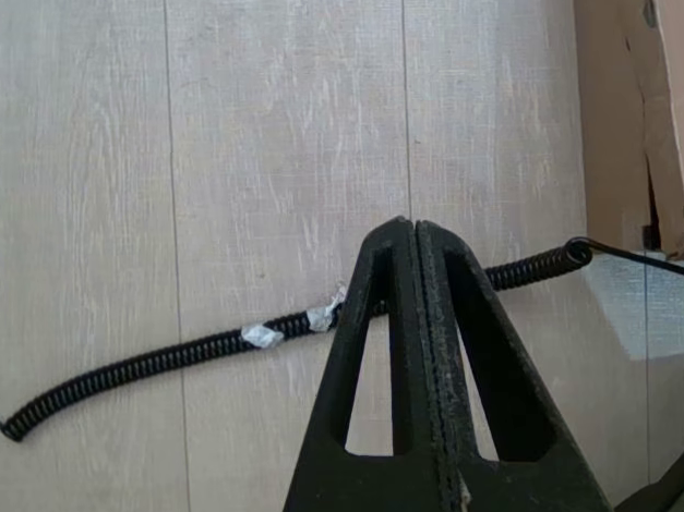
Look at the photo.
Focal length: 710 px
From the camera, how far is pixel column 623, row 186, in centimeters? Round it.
54 centimeters.

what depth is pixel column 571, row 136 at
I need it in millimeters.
621 millimeters.

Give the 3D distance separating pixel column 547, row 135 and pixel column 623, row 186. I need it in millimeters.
104 millimeters.

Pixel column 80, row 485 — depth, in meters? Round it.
0.63 meters.

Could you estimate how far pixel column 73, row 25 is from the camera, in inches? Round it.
24 inches.

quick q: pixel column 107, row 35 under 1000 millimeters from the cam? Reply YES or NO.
YES.

